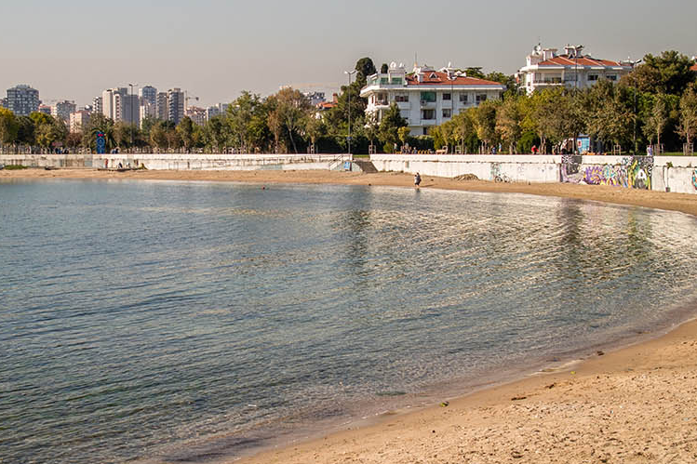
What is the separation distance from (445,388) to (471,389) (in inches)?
17.4

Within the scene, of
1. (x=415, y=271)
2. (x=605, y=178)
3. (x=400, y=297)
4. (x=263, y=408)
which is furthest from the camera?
(x=605, y=178)

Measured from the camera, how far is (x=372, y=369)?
16.4 metres

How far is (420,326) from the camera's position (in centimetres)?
2052

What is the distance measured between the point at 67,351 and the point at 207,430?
6.13 m

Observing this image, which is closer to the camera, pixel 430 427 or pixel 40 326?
pixel 430 427

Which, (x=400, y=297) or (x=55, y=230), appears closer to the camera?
(x=400, y=297)

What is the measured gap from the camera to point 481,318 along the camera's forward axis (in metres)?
21.6

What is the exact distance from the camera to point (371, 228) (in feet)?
154

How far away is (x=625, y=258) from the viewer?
33.3 meters

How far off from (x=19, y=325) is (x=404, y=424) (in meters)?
11.6

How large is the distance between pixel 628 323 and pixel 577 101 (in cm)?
6529

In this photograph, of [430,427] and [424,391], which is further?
[424,391]

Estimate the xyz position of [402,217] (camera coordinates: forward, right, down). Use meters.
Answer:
(53.87, 3.22, -0.92)

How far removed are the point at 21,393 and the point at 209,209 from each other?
159 ft

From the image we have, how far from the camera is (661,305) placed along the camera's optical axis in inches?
911

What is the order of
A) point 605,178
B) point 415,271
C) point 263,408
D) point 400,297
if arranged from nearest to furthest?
point 263,408 < point 400,297 < point 415,271 < point 605,178

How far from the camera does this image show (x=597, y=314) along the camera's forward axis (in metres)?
22.1

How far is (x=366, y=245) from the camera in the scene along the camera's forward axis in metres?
38.4

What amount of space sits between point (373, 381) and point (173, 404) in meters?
3.72

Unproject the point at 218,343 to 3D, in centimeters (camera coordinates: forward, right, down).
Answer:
(1826, -284, 242)

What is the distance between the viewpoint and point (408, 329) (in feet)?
66.2

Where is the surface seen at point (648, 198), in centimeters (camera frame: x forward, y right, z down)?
(6031, 1987, -225)
